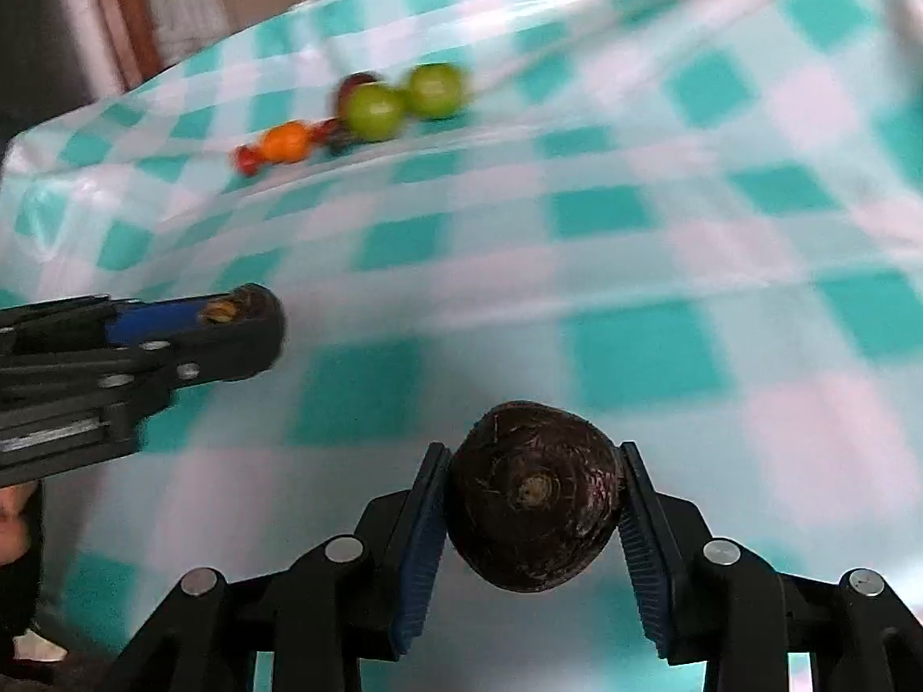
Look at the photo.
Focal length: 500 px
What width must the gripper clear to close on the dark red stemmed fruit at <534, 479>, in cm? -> My estimate is 3.7 centimeters.
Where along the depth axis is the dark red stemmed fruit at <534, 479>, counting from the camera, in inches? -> Looks like 3.9 inches.
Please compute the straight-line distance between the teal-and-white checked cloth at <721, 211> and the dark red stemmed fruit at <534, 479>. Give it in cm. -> It's about 20.5 centimeters.
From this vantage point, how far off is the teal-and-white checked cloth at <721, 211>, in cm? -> About 24.7 centimeters.
